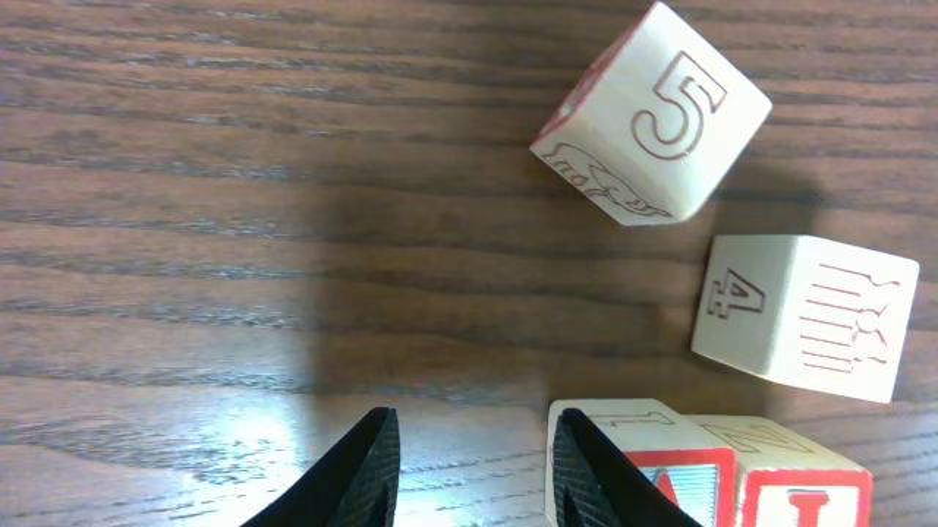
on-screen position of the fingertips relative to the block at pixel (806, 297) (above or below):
Below.
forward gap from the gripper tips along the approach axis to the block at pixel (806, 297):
1.0 cm.
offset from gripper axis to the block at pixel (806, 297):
6.7 cm to the right, 2.5 cm up.
